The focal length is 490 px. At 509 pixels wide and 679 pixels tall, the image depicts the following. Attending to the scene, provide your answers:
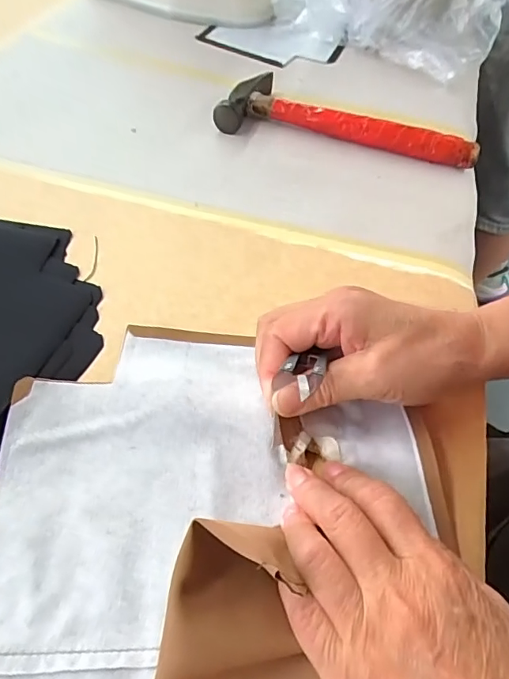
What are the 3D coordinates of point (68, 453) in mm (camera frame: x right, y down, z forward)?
(-102, 62, 267)

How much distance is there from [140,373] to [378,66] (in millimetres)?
493

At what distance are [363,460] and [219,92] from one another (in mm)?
420

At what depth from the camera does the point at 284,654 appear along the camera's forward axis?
0.209 metres

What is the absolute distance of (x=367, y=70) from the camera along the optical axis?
0.580 metres

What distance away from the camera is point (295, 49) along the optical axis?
596mm

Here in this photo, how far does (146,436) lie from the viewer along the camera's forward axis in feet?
0.903

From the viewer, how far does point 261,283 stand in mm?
360

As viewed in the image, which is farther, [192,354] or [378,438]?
[192,354]

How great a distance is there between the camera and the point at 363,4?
570 millimetres

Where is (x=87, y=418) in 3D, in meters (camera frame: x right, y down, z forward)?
(-0.095, 0.045, 0.278)

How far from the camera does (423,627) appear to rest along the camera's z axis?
7.37 inches

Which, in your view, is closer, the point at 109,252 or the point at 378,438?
the point at 378,438

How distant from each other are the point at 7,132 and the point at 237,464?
377 millimetres

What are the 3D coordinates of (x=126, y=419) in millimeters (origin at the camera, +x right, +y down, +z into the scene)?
(-73, 46, 279)

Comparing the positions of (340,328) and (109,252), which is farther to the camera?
(109,252)

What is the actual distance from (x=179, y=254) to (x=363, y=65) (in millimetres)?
385

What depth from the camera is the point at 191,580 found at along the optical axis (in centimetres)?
20.4

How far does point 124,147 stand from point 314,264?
8.52 inches

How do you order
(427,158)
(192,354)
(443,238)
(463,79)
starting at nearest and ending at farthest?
(192,354) → (443,238) → (427,158) → (463,79)

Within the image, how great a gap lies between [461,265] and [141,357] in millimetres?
256

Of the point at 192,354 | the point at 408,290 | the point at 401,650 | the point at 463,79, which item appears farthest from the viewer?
the point at 463,79

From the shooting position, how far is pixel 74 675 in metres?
0.209
